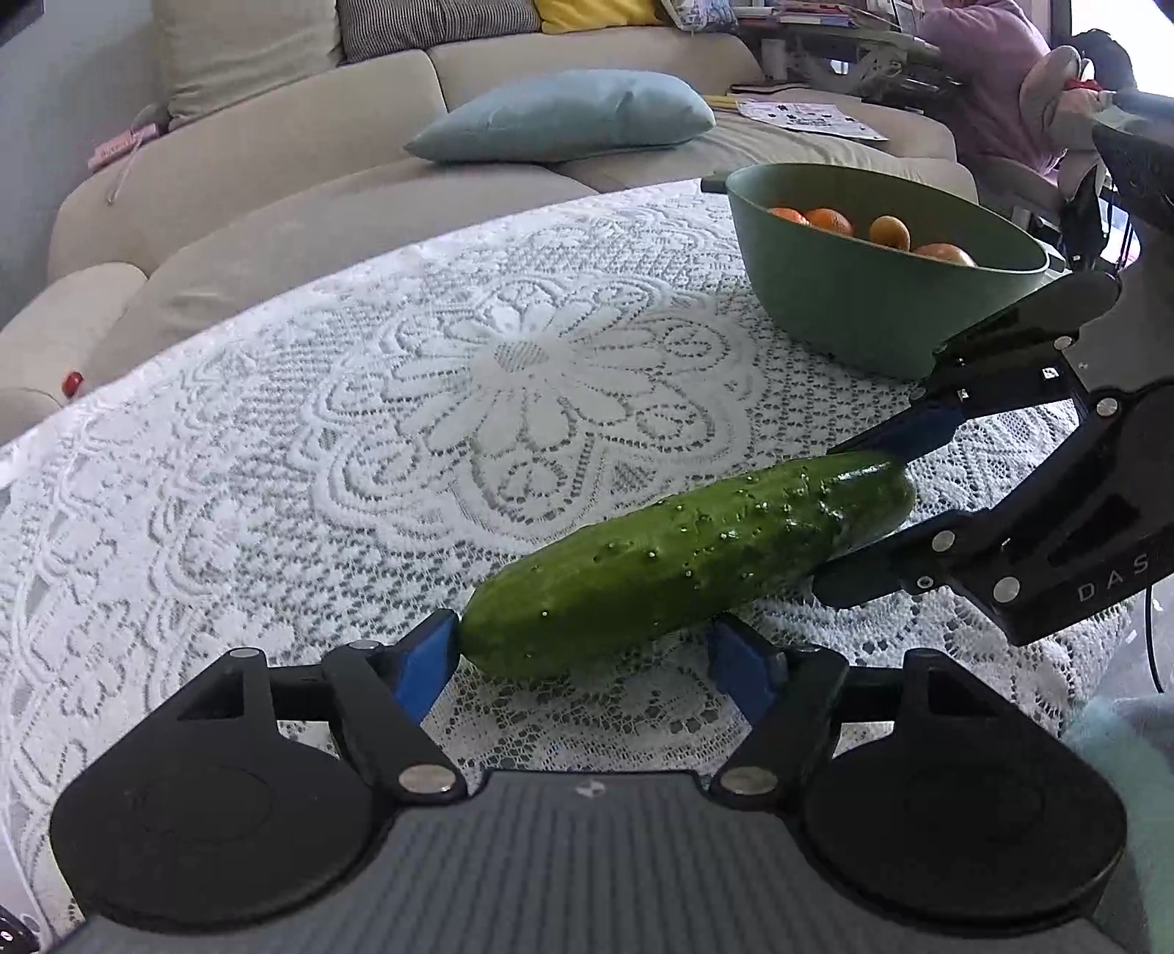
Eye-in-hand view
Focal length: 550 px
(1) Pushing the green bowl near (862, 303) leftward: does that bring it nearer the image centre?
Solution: Yes.
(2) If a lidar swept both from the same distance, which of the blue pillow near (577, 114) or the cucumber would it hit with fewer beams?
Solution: The cucumber.
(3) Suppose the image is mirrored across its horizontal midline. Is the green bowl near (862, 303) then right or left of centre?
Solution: Right.
